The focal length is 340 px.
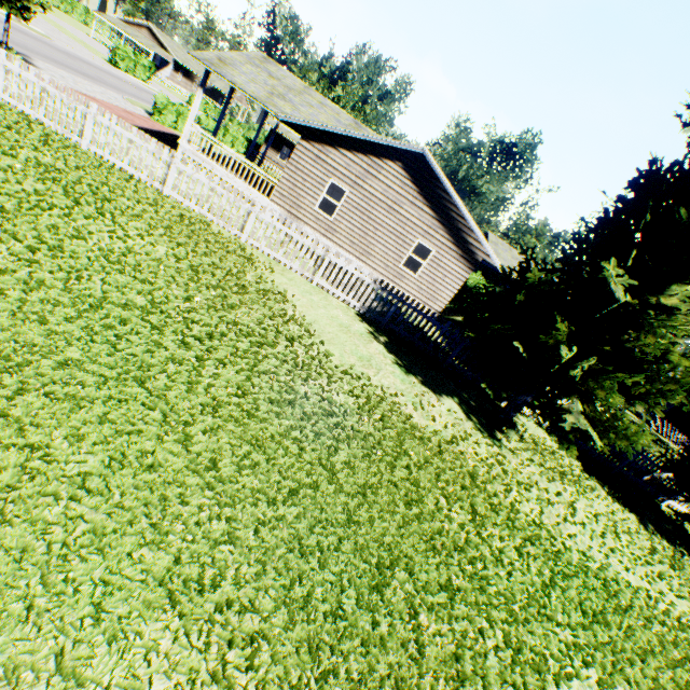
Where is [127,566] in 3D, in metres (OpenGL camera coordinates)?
(-1.56, -1.60, -2.48)

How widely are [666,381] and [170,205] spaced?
12317 millimetres

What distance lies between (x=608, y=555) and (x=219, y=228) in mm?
12054

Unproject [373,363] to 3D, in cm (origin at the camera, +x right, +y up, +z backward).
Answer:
(67, -45, -815)

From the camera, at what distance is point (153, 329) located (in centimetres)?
467

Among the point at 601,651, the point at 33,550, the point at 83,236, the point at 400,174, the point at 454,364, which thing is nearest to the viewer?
the point at 33,550

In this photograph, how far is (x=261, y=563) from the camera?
3.01 meters

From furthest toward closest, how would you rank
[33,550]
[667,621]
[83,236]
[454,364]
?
[454,364] > [667,621] > [83,236] > [33,550]

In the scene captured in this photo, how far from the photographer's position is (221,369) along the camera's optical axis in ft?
16.1

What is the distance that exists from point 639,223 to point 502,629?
7597 mm

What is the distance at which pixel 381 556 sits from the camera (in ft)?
12.3

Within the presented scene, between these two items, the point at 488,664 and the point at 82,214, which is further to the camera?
the point at 82,214

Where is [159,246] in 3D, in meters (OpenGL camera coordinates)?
(-3.73, 1.98, -6.92)

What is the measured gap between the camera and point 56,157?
8.23 metres

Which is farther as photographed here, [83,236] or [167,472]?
[83,236]

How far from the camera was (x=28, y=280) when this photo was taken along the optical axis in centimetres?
420

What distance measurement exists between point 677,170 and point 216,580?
10205 millimetres

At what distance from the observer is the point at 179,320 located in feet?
16.8

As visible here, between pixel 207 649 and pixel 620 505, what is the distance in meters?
11.9

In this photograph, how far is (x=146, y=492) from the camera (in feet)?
9.67

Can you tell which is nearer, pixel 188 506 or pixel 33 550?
pixel 33 550

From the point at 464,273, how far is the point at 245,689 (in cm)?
1706

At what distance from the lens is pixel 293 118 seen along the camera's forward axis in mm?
15016
